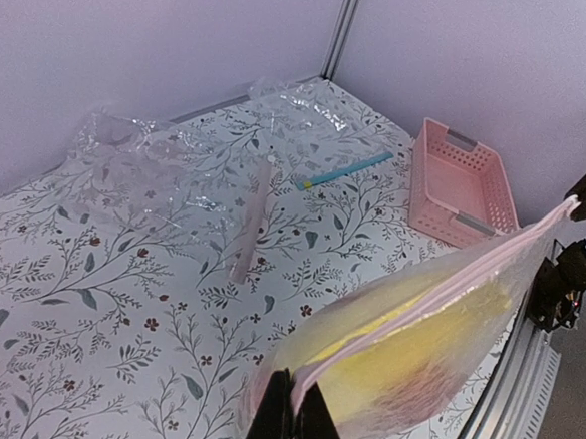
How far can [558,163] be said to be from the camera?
24.30 inches

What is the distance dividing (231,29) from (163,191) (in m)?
0.35

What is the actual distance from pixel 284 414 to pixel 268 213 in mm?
463

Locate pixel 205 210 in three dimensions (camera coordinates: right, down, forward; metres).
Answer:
(-0.133, -0.013, 0.505)

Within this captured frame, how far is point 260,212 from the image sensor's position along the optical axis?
53.0cm

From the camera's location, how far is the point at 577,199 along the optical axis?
18.7 cm

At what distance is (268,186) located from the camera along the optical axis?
569 millimetres

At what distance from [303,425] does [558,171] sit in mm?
844

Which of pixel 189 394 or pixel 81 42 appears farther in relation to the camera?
pixel 81 42

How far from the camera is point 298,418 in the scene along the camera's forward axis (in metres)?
0.07

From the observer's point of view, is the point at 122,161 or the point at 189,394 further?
the point at 122,161

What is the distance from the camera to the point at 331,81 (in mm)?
948

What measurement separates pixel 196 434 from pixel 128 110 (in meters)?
0.53

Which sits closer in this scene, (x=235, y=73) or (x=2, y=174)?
(x=2, y=174)

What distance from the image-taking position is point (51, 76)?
39.1 centimetres

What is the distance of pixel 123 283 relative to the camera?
400mm

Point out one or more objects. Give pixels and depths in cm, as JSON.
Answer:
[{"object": "teal strip", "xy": [346, 169], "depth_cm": 64.6}, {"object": "pink strip", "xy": [252, 225], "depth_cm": 50.9}]

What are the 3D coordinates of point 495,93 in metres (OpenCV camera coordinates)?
(0.466, -0.286, 0.656)
